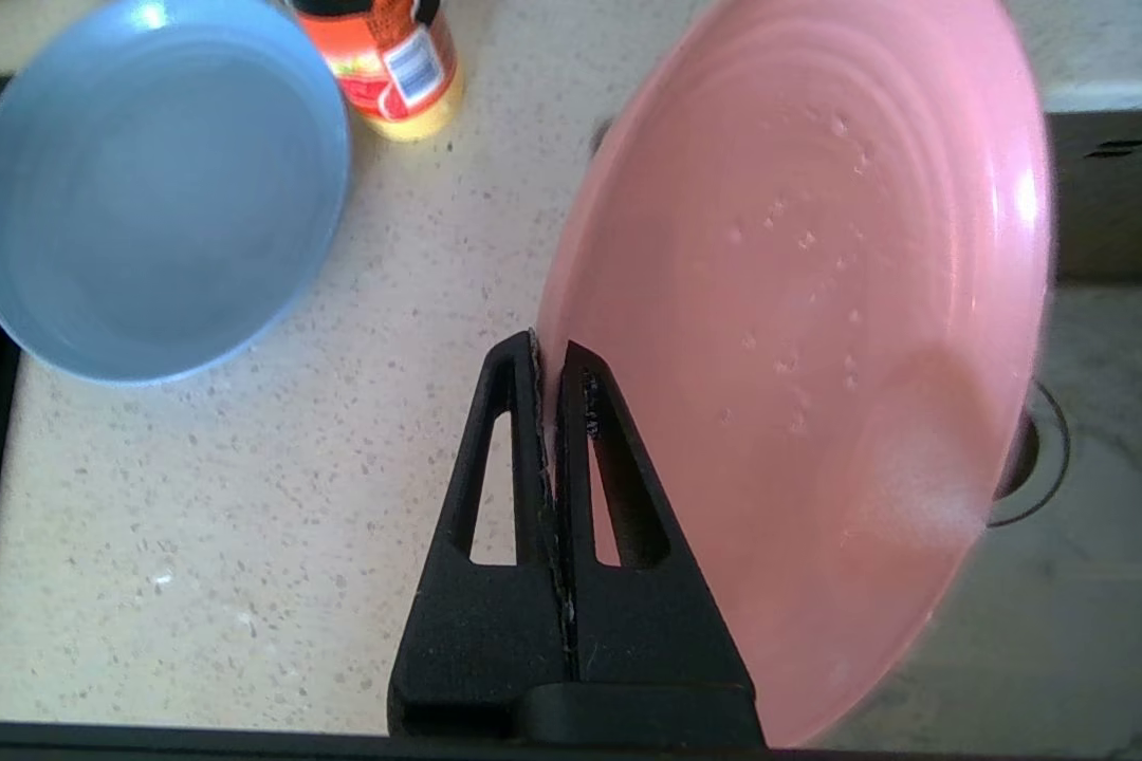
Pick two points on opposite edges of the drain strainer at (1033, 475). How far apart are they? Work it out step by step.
Real size ~ 8.5 cm
Edges: (1019, 520), (1057, 403)
Size in the image = sqrt((1057 - 1019)**2 + (520 - 403)**2) = 123 px
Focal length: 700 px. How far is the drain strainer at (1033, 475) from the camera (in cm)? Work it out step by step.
Depth = focal length * real size / size in the image = 700 * 8.5 / 123 = 48.4 cm
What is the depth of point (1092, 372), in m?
0.469
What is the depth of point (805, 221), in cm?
17.8
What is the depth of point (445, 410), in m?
0.310
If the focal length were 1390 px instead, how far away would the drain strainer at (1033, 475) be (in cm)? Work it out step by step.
Depth = focal length * real size / size in the image = 1390 * 8.5 / 123 = 96.1 cm
